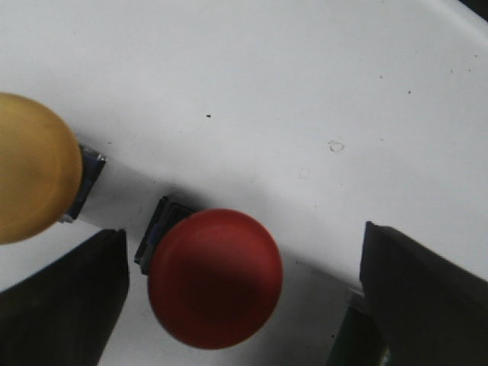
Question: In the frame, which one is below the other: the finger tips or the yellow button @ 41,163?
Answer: the finger tips

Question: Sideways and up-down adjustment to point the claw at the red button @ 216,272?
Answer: left 0.008 m, up 0.008 m

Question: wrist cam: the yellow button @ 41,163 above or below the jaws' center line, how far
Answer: up 0.039 m

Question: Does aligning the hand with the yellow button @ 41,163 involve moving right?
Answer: no

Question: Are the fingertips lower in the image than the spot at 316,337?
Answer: no

